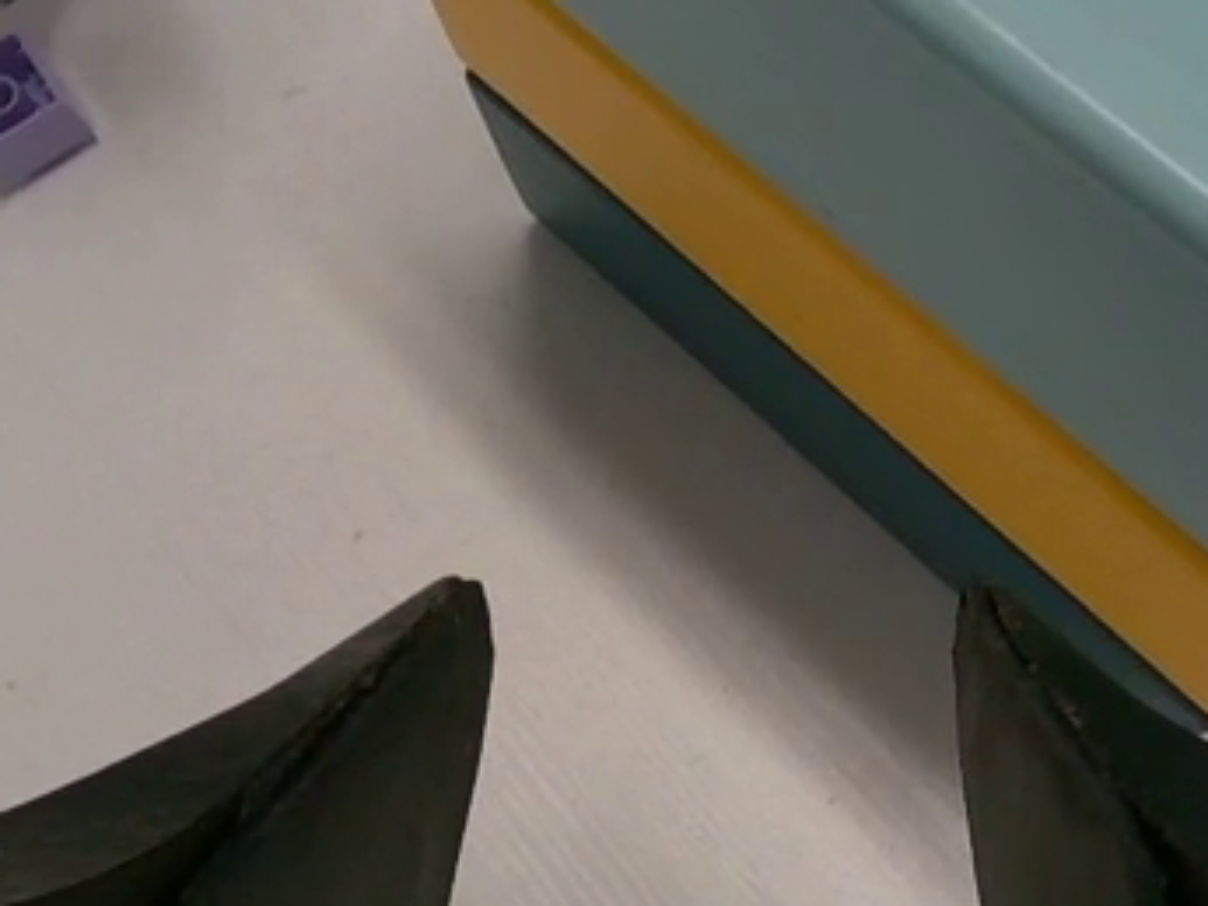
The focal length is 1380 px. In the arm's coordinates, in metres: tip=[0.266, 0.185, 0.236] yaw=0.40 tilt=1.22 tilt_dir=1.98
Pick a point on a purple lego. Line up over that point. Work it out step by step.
Purple lego: at (19, 127)
Spot straight below the gripper: (774, 796)
Offset right in the picture: about -0.222 m
Offset up in the picture: about 0.186 m
Picture right, in the arm's axes = (cos(yaw), sin(yaw)) = (cos(0.40), sin(0.40)) = (0.921, 0.389)
Picture up, in the arm's axes = (-sin(yaw), cos(yaw)) = (-0.389, 0.921)
Move = offset right * picture right + offset up * picture up = -0.222 * (0.921, 0.389) + 0.186 * (-0.389, 0.921) = (-0.277, 0.085) m
New position = tip + move = (0.266, 0.185) + (-0.277, 0.085) = (-0.011, 0.270) m
Distance to move = sqrt((-0.277)^2 + 0.085^2) = 0.290 m
Already lined up (within 0.02 m)? 0.290 >= 0.02, so no
